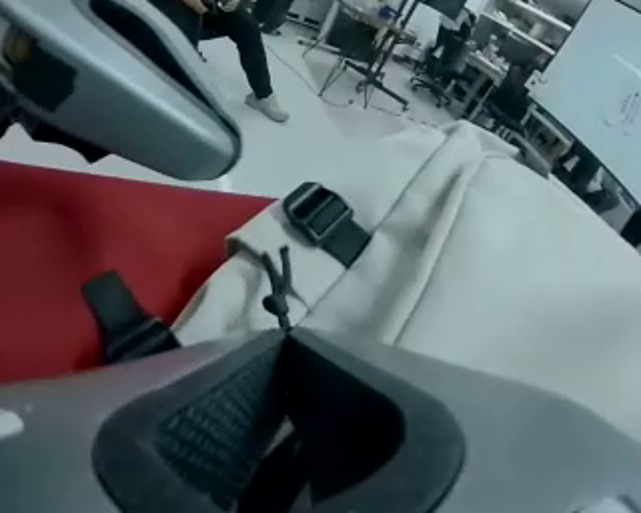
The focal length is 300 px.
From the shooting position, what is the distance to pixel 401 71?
3.79 metres

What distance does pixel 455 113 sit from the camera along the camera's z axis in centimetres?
359.3

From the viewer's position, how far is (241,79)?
193.3 centimetres

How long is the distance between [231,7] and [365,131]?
1362 millimetres

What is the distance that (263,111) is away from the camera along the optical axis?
1769 millimetres

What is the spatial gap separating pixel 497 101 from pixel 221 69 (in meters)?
3.18

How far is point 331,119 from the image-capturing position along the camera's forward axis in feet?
6.95

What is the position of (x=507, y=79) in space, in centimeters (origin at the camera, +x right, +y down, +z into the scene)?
(230.4, -196.3, 289.6)

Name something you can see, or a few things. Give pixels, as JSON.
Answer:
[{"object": "black buckle", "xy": [325, 217]}]

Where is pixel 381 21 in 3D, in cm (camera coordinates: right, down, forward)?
(53.2, -180.5, 188.6)

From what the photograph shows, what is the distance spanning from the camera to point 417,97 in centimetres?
331.8

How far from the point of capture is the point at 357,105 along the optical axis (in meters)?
2.45

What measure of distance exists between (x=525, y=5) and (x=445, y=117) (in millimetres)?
2654

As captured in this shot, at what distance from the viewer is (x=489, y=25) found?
11.564ft

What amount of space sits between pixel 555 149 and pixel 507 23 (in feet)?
6.96
